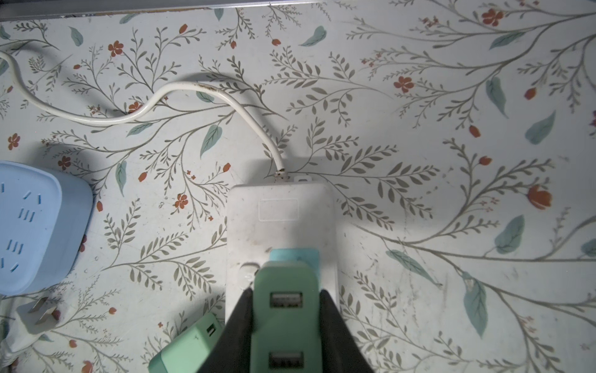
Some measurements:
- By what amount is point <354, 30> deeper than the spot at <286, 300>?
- about 11.5 cm
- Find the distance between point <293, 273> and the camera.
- about 8.3 cm
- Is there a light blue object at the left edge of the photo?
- Yes, there is a light blue object at the left edge.
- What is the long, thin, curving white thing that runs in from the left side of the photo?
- A cable
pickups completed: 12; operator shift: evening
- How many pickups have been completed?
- 12 pickups
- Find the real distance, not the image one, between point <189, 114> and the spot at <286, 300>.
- about 18.8 cm
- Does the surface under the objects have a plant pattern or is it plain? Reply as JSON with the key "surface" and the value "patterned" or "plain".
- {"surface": "patterned"}
